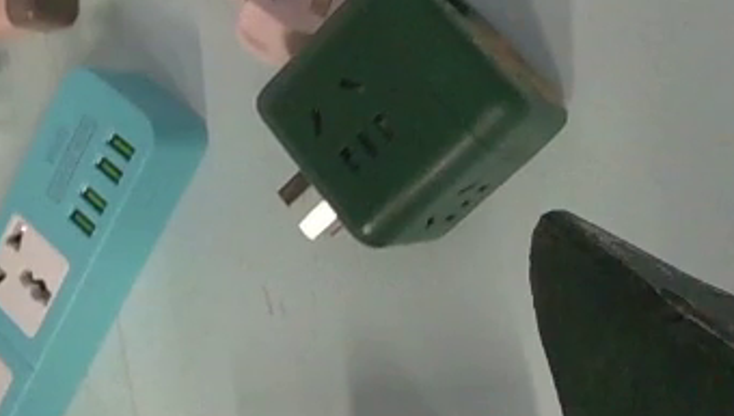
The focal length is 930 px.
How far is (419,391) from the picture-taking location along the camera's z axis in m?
0.30

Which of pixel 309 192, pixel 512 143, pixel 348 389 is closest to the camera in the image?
pixel 512 143

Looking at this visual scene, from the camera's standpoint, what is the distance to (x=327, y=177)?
0.821 ft

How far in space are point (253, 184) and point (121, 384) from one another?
95mm

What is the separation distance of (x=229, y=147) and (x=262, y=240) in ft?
0.12

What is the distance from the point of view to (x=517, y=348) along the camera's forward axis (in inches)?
11.28

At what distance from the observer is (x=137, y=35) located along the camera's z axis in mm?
343

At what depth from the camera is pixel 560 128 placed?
10.82 inches

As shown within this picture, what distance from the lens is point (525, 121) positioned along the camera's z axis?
23.7 centimetres

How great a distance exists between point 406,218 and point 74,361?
6.48 inches

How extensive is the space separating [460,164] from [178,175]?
0.416ft

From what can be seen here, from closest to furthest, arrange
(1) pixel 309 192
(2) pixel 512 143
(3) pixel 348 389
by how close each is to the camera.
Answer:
(2) pixel 512 143 → (1) pixel 309 192 → (3) pixel 348 389

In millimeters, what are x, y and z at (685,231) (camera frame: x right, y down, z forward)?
(85, 6, 266)

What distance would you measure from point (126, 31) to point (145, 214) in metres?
0.07

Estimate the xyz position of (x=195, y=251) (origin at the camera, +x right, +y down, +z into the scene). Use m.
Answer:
(-0.063, 0.015, 0.334)

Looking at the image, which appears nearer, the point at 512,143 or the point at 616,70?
the point at 512,143

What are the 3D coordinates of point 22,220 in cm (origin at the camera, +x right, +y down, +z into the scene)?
(-12.6, 0.5, 33.0)

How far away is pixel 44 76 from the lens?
14.31 inches

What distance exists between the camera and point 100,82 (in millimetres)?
313

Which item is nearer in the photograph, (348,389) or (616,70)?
(616,70)

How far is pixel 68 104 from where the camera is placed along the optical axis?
319 mm
